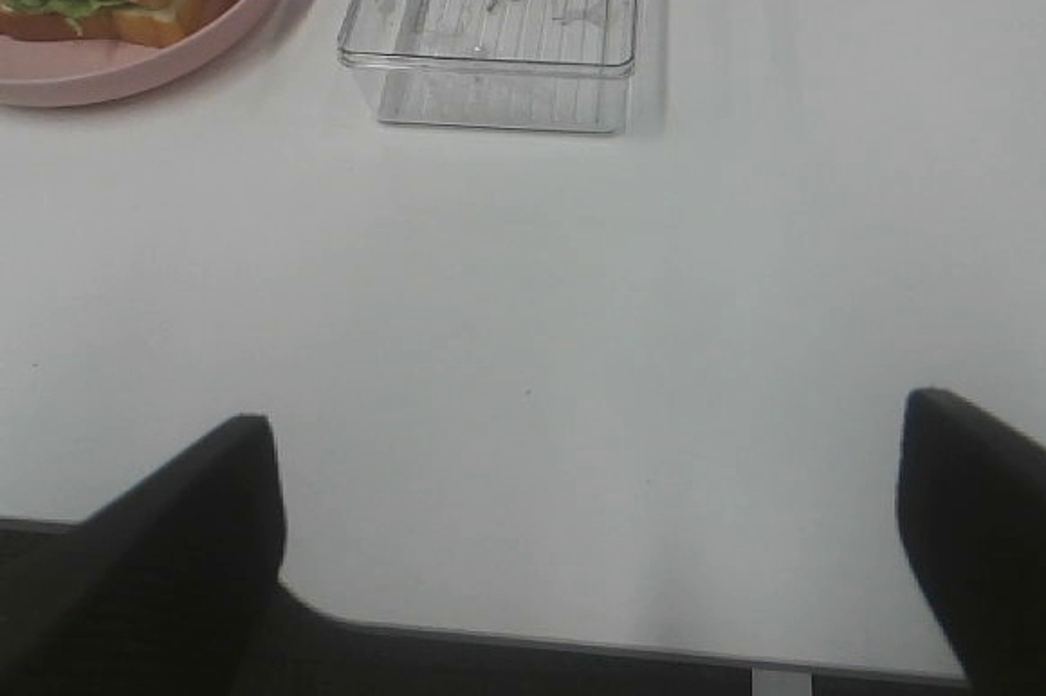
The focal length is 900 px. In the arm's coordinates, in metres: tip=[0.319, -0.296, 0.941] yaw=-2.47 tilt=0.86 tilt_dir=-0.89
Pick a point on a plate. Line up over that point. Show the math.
Plate: at (42, 73)
Going straight down, the gripper lands at: (570, 621)
Offset right in the picture ≈ -0.256 m
Offset up in the picture ≈ 0.250 m
Picture right, in the arm's axes = (cos(yaw), sin(yaw)) = (cos(-2.47), sin(-2.47)) = (-0.783, -0.622)
Picture up, in the arm's axes = (-sin(yaw), cos(yaw)) = (0.622, -0.783)
Move = offset right × picture right + offset up × picture up = -0.256 × (-0.783, -0.622) + 0.250 × (0.622, -0.783) = (0.356, -0.037) m
Goal = tip + move = (0.319, -0.296) + (0.356, -0.037) = (0.675, -0.333) m
Distance to move = √(0.356² + (-0.037)²) = 0.358 m
Lined up already (within 0.02 m)? 0.358 ≥ 0.02, so no
